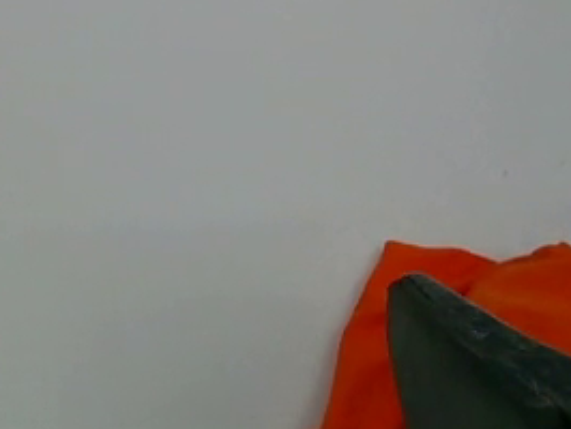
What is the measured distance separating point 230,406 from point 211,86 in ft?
0.678

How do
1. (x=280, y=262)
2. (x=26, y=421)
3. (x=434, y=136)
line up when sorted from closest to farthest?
(x=26, y=421), (x=280, y=262), (x=434, y=136)

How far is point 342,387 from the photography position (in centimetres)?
42.1

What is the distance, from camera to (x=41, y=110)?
0.489 meters

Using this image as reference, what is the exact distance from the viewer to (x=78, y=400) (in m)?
0.405

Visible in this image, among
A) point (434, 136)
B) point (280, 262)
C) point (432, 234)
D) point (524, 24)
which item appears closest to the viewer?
point (280, 262)

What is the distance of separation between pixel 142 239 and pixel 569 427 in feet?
1.283

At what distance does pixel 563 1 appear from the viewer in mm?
647

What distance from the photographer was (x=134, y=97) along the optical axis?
1.672 ft

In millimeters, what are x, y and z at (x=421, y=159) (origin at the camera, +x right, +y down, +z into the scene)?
(84, -34, 535)

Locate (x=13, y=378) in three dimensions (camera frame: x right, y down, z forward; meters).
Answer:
(-0.134, 0.081, 0.403)

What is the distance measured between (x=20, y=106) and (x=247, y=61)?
0.491ft

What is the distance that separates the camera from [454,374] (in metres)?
0.116

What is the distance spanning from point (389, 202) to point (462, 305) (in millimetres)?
388

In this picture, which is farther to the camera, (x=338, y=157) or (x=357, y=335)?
(x=338, y=157)

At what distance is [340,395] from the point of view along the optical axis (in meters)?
0.418

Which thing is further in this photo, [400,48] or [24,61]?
[400,48]

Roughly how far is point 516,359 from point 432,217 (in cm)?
41.4

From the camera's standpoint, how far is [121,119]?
1.636 ft

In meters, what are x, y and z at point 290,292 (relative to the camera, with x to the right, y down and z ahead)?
(0.002, 0.043, 0.464)

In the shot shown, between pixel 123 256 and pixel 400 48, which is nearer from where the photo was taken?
pixel 123 256

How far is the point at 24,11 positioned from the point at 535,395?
1.634 ft

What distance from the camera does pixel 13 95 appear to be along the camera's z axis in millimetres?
490
